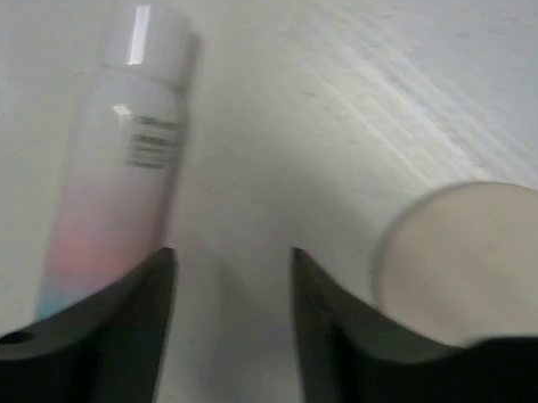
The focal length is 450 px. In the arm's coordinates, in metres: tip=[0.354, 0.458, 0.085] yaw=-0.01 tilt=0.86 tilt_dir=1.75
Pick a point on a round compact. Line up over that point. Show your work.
Round compact: at (490, 263)
Going straight down, the gripper lands at: (265, 239)
Offset right in the image ~ 0.099 m
Offset up in the image ~ -0.007 m
Image right, in the arm's axes = (cos(yaw), sin(yaw)) = (cos(-0.01), sin(-0.01)) = (1.000, -0.010)
Image up, in the arm's axes = (-sin(yaw), cos(yaw)) = (0.010, 1.000)
Move = offset right * image right + offset up * image up = 0.099 * (1.000, -0.010) + (-0.007) * (0.010, 1.000) = (0.099, -0.008) m
Goal = tip + move = (0.354, 0.458) + (0.099, -0.008) = (0.453, 0.450) m
Length of the move = sqrt(0.099**2 + (-0.008)**2) = 0.099 m
Already lined up (within 0.02 m)? 0.099 >= 0.02, so no
